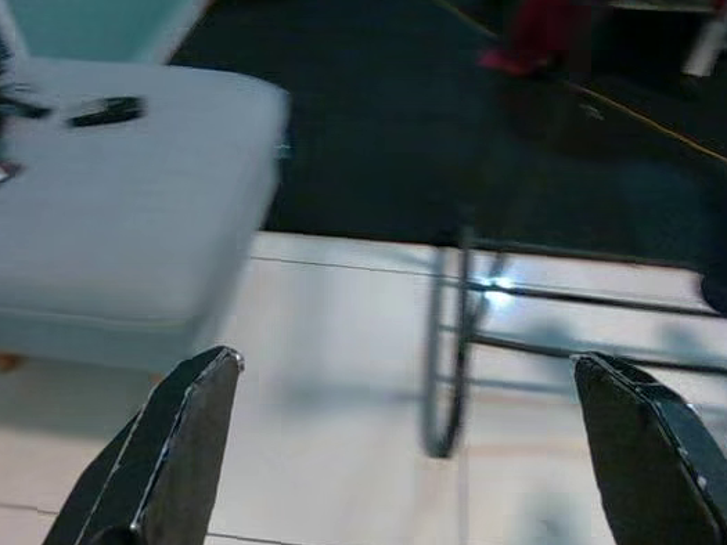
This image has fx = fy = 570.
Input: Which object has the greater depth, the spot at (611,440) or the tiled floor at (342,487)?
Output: the tiled floor at (342,487)
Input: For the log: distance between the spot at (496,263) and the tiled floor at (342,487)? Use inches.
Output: around 19.9 in
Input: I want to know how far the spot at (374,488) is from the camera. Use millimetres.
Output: around 778 mm
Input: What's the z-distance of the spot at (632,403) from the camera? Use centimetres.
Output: around 8.7 cm
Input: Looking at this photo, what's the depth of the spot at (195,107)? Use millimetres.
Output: around 835 mm
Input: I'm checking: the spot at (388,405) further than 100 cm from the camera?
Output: no
